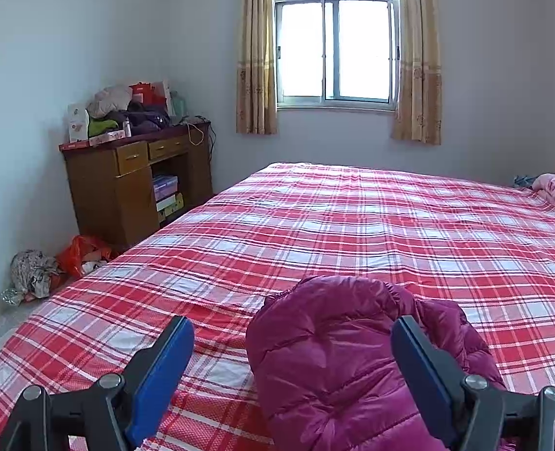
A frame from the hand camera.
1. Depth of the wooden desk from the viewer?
1.68 m
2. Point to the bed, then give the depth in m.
x=385, y=224, 0.75 m
